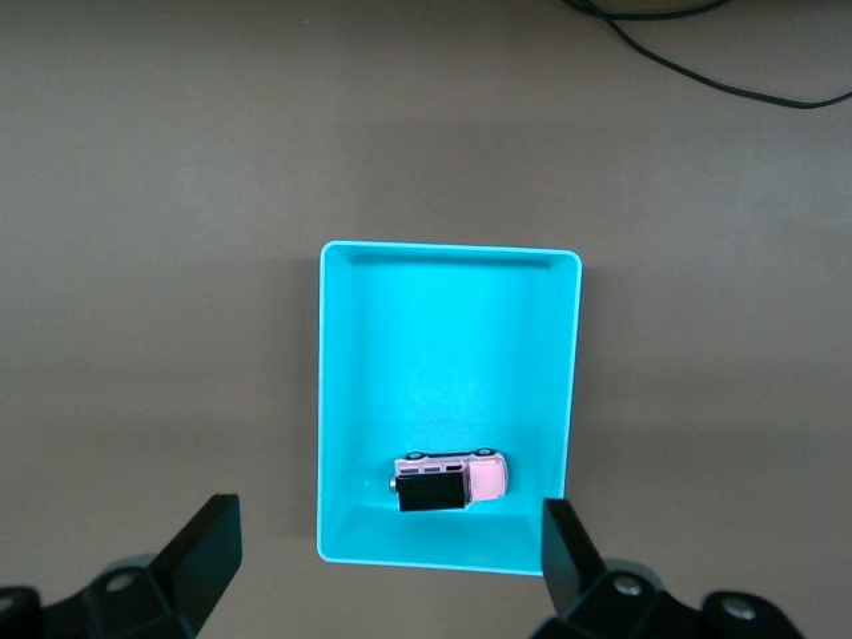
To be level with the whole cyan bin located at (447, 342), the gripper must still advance 16.4 inches.
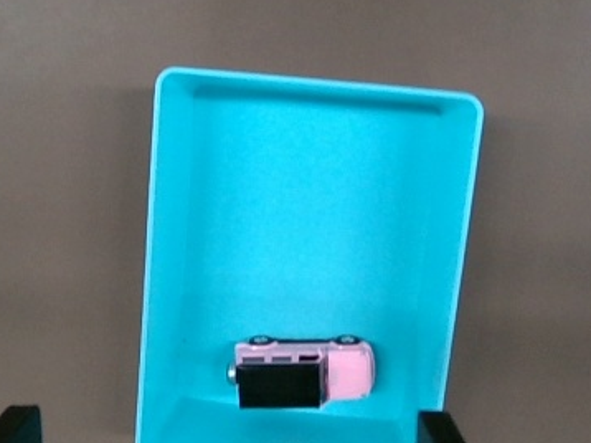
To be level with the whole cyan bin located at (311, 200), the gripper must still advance 16.3 inches.
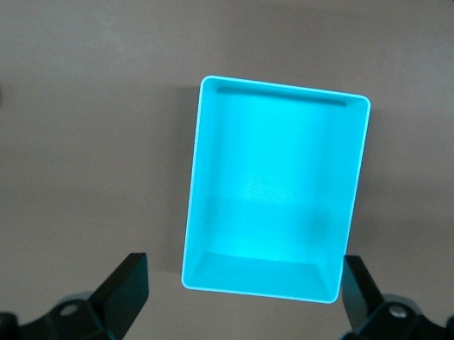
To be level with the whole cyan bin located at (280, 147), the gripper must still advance 16.2 inches.
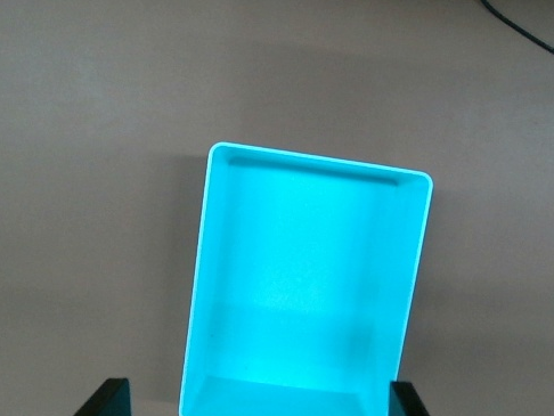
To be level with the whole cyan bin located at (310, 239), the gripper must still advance 16.2 inches.
